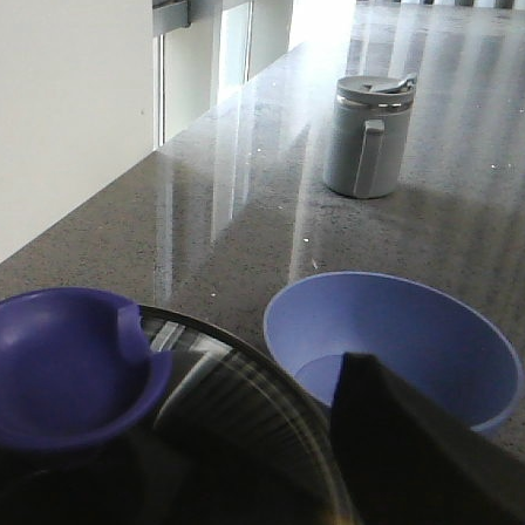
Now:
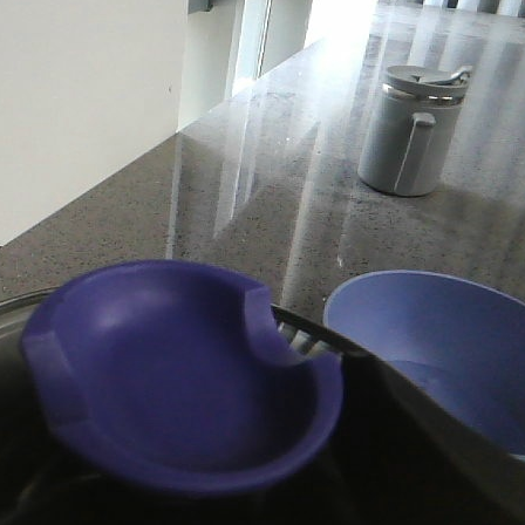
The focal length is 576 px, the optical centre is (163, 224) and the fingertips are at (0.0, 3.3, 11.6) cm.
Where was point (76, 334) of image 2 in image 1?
out of view
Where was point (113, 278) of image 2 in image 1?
[17, 305]
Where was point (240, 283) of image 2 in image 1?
[115, 302]
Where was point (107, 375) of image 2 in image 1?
[2, 380]
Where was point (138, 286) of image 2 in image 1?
[37, 310]
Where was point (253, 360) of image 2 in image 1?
[120, 359]
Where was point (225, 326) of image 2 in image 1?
[101, 336]
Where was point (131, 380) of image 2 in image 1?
[21, 382]
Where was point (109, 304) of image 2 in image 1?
[13, 325]
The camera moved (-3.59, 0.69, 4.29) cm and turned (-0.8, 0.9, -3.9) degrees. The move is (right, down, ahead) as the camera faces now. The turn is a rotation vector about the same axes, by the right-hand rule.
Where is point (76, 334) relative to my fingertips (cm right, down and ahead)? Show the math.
In image 1: out of view, so can't triangulate
Depth by eye ≈ 11.8 cm
Right of the camera = (x - centre x) × depth / focal length = (76 - 163) × 11.8 / 576 = -1.8 cm
Down from the camera = (y - centre y) × depth / focal length = (334 - 224) × 11.8 / 576 = 2.3 cm
Offset = (right, down, depth) - fingertips = (-1.8, 2.3, 11.8) - (0.0, 3.3, 11.6) = (-1.8, -1.0, 0.2) cm
Between the fingers? maybe
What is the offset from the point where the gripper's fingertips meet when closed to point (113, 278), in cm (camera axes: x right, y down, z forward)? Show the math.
In image 1: (17, 305)
Lens distortion: small
Without the rotation = (17, 305) rotated by (0.8, -0.9, 3.9) degrees = (3, 287)
Disparity in x = 3 - 113 = -110 px
Pixels from centre = 3 - 163 = -160 px
Depth = (focal length × move right - pixels from centre × move ahead) / disparity = (576 × (-3.59) - (-160) × 4.29) / (-110) = (-2067.84 - (-686.4)) / (-110) = -1381.44 / (-110) = 12.6 cm
Right of the camera = (x - centre x) × depth / focal length = (113 - 163) × 12.6 / 576 = -1.1 cm
Down from the camera = (y - centre y) × depth / focal length = (278 - 224) × 12.6 / 576 = 1.2 cm
Offset = (right, down, depth) - fingertips = (-1.1, 1.2, 12.6) - (0.0, 3.3, 11.6) = (-1.1, -2.1, 1.0) cm
Between the fingers? no
